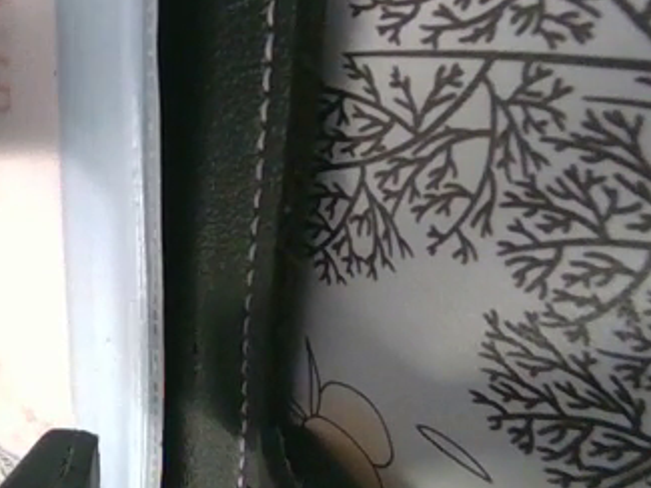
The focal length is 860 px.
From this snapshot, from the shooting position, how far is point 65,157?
0.096 m

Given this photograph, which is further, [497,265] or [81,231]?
[81,231]

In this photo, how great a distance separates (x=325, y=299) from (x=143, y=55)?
0.030 m

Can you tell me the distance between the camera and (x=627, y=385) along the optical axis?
66 mm

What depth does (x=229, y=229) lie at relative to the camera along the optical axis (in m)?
0.086

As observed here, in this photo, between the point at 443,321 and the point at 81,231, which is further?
the point at 81,231

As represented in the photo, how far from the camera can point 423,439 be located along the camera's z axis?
83 mm

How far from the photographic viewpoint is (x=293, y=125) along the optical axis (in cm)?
7.8

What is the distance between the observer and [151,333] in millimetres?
98

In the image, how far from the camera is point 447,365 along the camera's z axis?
0.255 feet

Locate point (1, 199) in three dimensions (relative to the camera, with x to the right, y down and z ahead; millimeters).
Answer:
(-42, -6, 106)

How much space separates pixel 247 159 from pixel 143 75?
0.014 meters

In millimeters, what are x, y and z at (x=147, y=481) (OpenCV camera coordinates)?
(-23, 30, 110)

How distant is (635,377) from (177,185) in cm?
4.7

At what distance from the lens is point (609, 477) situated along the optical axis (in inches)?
2.78

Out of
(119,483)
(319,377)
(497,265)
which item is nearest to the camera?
(497,265)

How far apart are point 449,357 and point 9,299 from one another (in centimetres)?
6.4

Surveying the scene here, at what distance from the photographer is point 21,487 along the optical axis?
0.075 metres

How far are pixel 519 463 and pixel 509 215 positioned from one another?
2.2 centimetres

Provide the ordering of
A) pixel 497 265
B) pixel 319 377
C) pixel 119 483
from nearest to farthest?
pixel 497 265
pixel 319 377
pixel 119 483

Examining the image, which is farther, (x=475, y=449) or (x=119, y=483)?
(x=119, y=483)

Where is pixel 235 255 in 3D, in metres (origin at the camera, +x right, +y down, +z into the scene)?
(-0.009, 0.001, 0.087)

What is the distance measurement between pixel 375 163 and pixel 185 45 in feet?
0.073
